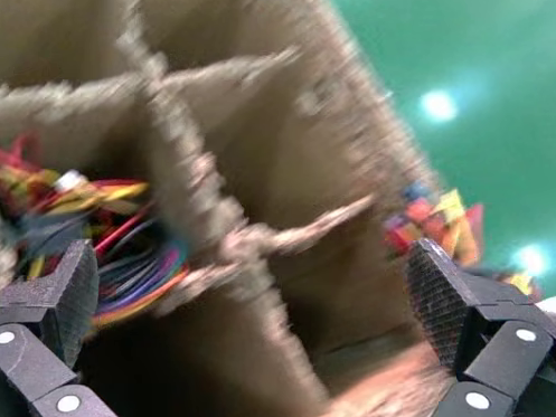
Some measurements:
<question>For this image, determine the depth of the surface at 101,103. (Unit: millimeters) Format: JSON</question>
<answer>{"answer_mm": 195}</answer>
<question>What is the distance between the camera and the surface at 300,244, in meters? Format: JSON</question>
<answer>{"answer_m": 0.23}</answer>
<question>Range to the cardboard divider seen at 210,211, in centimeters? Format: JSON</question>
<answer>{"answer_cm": 21}</answer>
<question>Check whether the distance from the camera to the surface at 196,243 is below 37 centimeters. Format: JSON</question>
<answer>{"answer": true}</answer>
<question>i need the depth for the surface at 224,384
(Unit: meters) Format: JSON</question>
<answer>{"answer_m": 0.23}</answer>
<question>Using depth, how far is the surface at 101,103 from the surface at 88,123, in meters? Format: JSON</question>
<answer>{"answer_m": 0.01}</answer>
